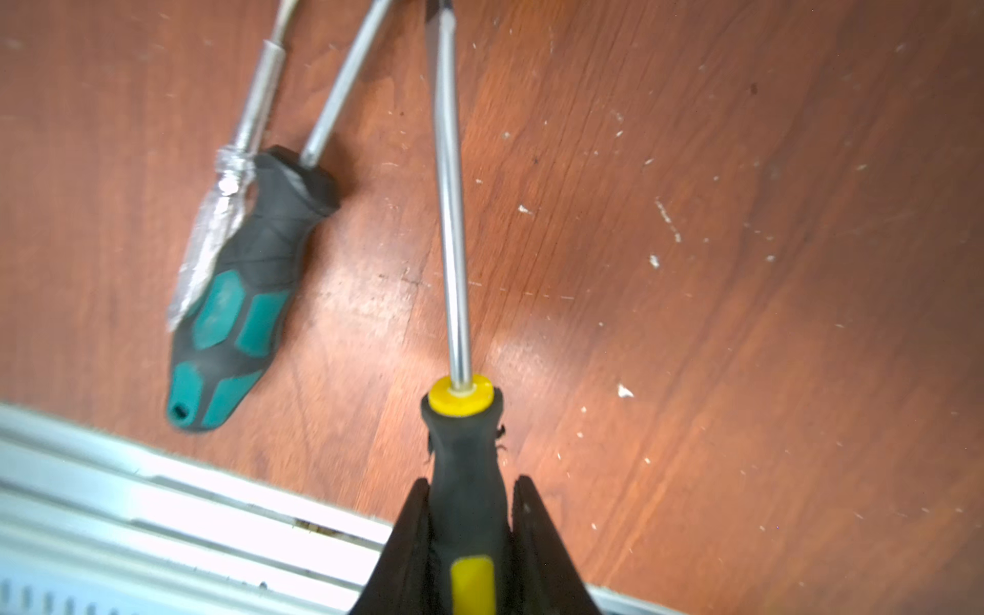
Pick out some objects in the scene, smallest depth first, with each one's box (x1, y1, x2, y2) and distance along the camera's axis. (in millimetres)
- green and black screwdriver: [167, 0, 392, 431], 119 mm
- clear handle screwdriver: [167, 0, 298, 332], 136 mm

